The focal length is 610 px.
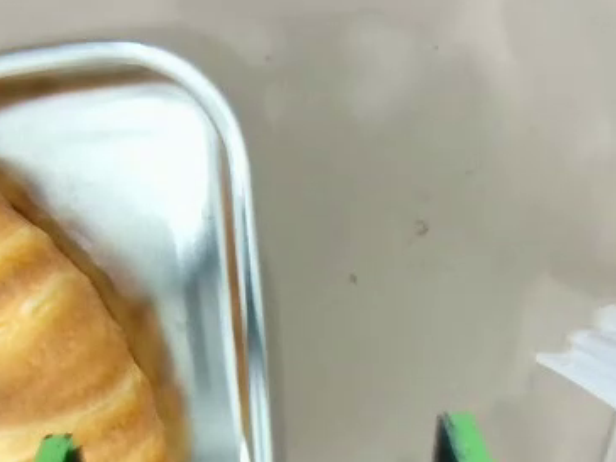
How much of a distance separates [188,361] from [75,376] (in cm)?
5.0

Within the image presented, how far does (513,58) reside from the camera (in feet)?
0.57

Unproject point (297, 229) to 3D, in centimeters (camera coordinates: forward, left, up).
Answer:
(19.0, 0.3, 0.1)

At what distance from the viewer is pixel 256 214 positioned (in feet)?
0.62

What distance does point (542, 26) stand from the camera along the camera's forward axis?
172 mm

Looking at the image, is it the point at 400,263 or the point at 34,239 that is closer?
the point at 34,239

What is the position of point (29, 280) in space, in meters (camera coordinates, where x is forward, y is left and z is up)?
(0.158, 0.077, -0.013)

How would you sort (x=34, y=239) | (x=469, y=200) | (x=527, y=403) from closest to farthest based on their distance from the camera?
1. (x=34, y=239)
2. (x=469, y=200)
3. (x=527, y=403)

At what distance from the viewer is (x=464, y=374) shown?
0.21m

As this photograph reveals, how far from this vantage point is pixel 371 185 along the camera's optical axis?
186 millimetres

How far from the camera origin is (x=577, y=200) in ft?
0.62

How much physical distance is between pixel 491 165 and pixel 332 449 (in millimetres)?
114

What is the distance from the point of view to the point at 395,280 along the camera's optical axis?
0.20 metres

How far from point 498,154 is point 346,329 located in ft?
0.24

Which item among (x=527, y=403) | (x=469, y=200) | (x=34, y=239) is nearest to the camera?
(x=34, y=239)

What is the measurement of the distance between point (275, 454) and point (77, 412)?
0.08m

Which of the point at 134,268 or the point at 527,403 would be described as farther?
the point at 527,403

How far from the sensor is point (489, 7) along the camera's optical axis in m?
0.17

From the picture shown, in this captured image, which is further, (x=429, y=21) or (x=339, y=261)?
(x=339, y=261)

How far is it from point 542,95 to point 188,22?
107 mm

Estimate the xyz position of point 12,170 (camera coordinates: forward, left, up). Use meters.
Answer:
(0.178, 0.092, 0.021)

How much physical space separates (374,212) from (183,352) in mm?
78

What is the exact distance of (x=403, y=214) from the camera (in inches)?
7.44
